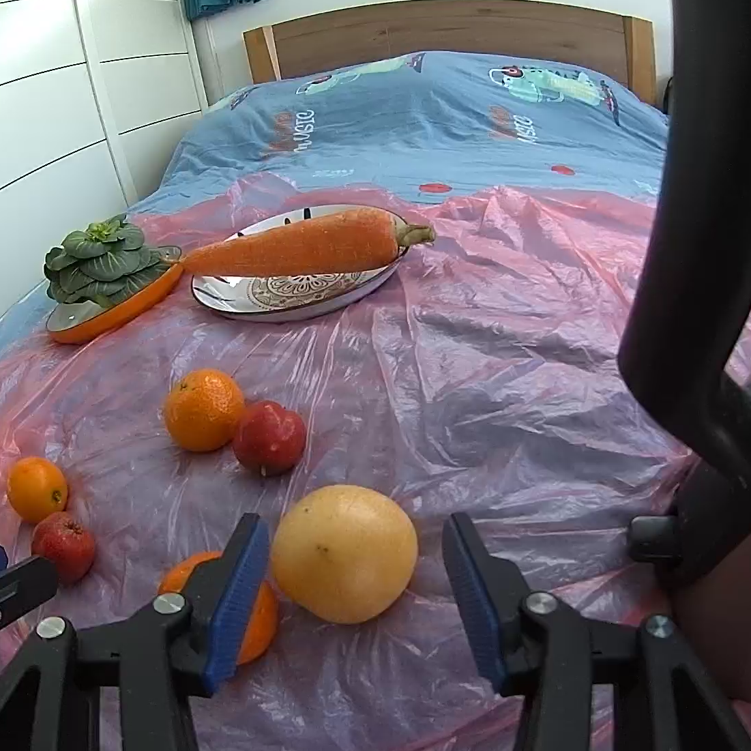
**Question:** A person stands opposite the camera, facing it. Is 'reach left from the grapefruit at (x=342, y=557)' the right advice for getting the orange at (x=205, y=403)?
**Answer:** no

**Question:** In 'from the camera, the grapefruit is on the ___ of the orange at (x=205, y=403)', which option is correct, left or right?
**Answer:** right

**Question:** Would `dist(the orange at (x=205, y=403)) < dist(the grapefruit)` evaluate to true, with dist measured from the camera?
**Answer:** no

